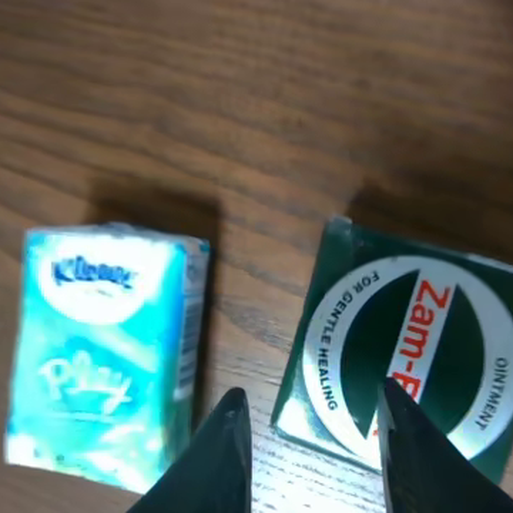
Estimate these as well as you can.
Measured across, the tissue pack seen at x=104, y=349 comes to 5.4 centimeters.
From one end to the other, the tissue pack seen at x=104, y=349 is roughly 7.6 centimeters.
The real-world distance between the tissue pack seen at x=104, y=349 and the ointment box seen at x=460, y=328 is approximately 10.0 centimeters.
